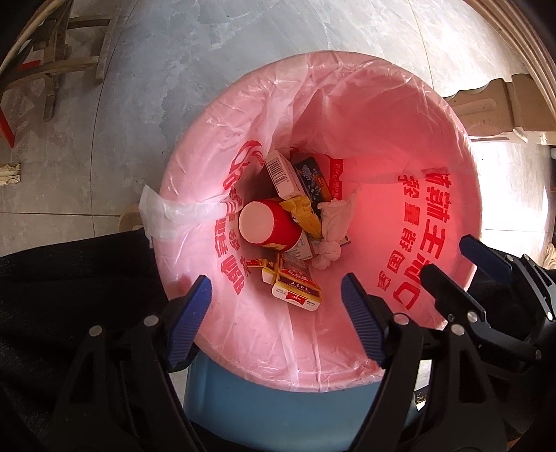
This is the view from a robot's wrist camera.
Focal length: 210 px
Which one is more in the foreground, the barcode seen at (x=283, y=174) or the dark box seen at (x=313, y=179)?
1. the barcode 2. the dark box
1. the barcode
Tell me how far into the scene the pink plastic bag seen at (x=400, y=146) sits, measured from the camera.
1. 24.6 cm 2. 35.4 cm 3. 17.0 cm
3. 17.0 cm
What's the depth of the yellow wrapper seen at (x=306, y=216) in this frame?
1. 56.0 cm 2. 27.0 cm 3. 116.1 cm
2. 27.0 cm
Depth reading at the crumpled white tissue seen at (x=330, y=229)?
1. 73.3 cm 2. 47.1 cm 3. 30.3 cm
3. 30.3 cm
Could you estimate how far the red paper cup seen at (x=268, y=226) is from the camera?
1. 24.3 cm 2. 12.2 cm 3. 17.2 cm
1. 24.3 cm
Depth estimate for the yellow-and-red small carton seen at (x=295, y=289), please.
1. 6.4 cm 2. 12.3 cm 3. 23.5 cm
3. 23.5 cm
